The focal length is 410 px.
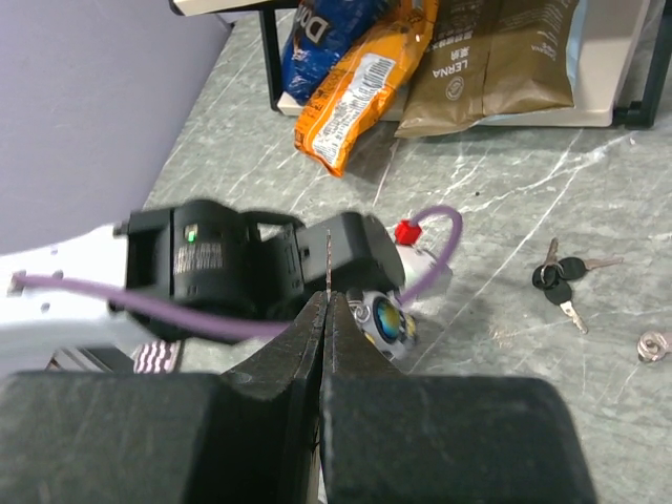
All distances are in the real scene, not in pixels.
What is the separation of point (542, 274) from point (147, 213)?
340 mm

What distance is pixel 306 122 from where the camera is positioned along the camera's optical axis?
578 millimetres

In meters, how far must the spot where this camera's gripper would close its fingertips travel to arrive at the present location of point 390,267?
0.120

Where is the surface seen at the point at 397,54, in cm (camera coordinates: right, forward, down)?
(6.3, 48.2, -22.9)

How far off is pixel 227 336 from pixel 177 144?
27.40 inches

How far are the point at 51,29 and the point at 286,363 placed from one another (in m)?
0.839

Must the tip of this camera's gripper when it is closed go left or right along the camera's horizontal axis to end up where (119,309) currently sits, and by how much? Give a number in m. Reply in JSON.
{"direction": "left", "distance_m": 0.114}

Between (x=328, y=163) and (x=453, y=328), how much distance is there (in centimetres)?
24.5

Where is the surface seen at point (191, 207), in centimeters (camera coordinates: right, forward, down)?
(-9.0, 24.5, -2.5)

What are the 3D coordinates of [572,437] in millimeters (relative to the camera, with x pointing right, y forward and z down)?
(18, 31, 14)

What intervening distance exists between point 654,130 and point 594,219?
10.4cm

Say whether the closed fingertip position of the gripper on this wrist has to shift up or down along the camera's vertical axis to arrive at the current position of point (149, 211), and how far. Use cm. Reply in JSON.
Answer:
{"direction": "up", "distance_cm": 4.1}

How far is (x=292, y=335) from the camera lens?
0.101m

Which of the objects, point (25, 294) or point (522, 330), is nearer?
point (25, 294)

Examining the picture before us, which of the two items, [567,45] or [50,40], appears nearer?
[567,45]

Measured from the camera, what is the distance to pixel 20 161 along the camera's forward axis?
2.191ft

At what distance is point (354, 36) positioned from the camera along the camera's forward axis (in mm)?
591

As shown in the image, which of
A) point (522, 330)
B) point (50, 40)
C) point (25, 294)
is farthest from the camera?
point (50, 40)

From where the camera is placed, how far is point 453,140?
0.504 metres

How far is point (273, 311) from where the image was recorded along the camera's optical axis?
0.845 feet

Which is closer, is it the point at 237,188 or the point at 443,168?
the point at 443,168

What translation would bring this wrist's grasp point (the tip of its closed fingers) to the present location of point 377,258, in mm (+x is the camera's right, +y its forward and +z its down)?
(25, 98, -13)

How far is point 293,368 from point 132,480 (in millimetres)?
52

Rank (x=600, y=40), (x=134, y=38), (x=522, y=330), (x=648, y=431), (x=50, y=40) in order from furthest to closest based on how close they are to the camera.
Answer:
1. (x=134, y=38)
2. (x=50, y=40)
3. (x=600, y=40)
4. (x=522, y=330)
5. (x=648, y=431)

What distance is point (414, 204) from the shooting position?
0.500m

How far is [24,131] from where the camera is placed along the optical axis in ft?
2.180

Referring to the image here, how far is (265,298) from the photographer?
0.863 feet
